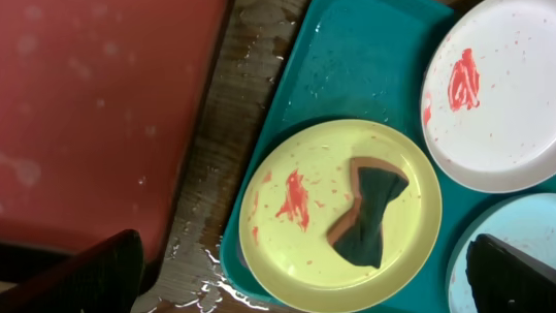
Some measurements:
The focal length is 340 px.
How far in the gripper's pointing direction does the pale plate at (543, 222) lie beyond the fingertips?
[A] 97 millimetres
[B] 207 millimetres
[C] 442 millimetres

B

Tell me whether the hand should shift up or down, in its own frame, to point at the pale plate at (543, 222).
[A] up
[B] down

B

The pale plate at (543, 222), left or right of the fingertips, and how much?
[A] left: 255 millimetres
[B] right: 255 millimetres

B

